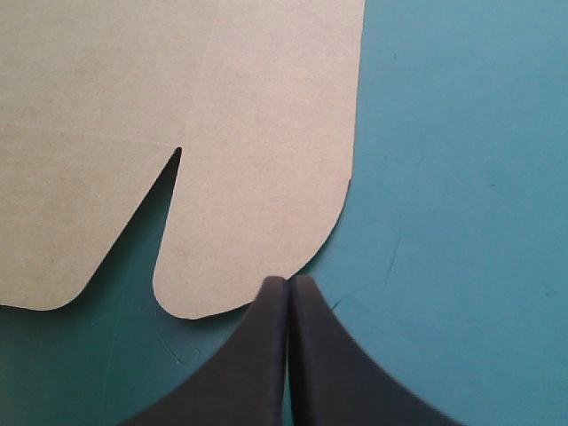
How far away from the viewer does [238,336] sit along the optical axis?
0.284 ft

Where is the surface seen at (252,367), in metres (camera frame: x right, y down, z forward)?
(-0.005, 0.030, 0.076)

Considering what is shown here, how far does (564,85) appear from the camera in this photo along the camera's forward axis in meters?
0.235

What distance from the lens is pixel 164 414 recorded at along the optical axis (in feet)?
0.198

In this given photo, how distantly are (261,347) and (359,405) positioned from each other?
2.4cm

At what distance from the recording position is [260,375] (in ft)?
0.239

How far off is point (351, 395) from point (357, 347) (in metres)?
0.016

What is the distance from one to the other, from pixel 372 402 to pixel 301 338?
2.4 centimetres

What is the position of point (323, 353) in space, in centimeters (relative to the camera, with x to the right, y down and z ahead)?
(0.7, 3.0, 8.1)

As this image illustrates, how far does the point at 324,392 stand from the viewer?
0.224 feet

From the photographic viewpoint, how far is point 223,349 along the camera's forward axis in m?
0.082

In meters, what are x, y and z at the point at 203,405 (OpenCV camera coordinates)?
(-0.011, 0.031, 0.063)

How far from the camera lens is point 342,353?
0.267 ft

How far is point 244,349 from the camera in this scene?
82mm

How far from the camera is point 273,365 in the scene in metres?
0.077
